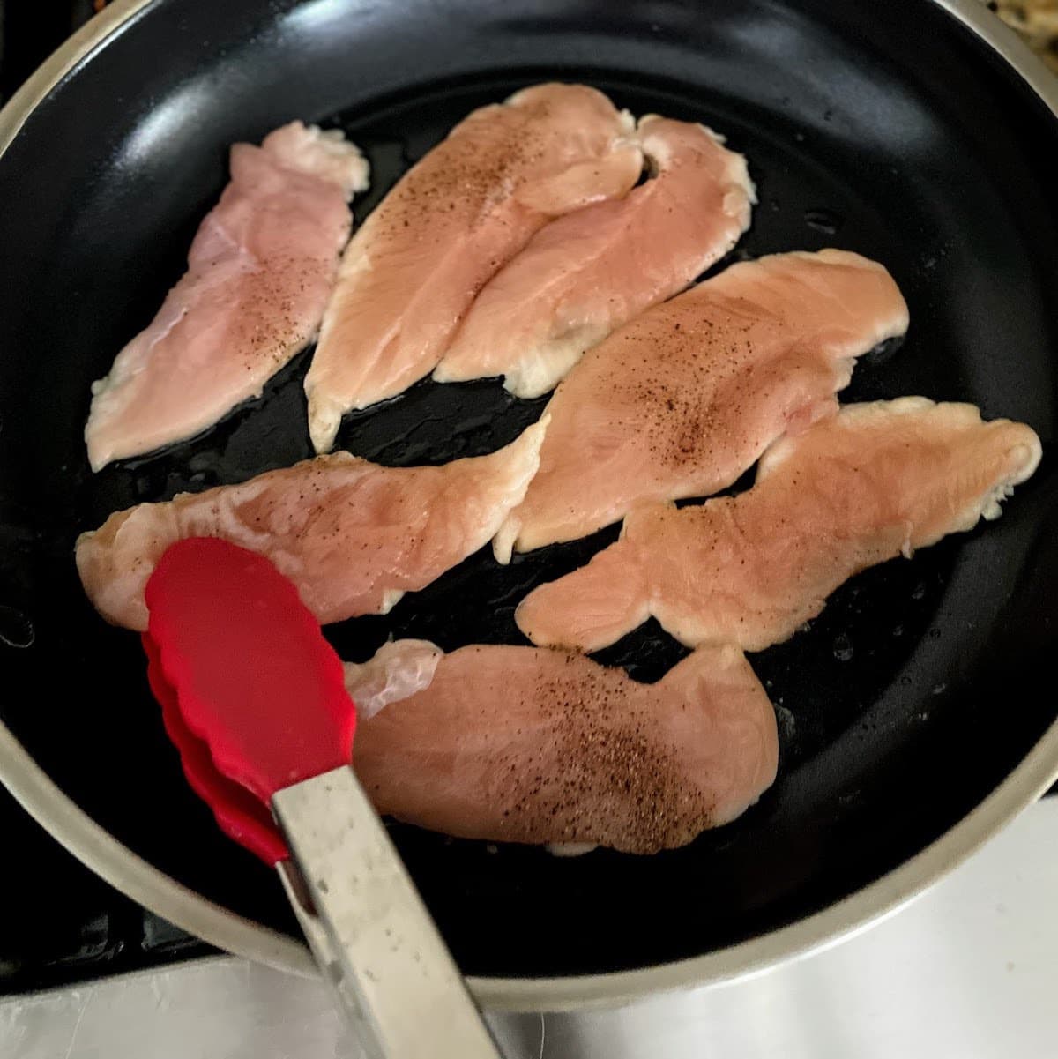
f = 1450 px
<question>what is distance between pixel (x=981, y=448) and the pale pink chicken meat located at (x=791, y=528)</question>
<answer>0.060 m</answer>
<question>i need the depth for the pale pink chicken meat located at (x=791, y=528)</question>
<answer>0.394 m</answer>
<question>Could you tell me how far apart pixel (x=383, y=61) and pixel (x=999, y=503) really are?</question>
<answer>0.243 m</answer>
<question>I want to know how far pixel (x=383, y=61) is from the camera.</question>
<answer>0.476 m</answer>
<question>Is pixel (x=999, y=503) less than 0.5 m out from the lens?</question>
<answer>yes</answer>
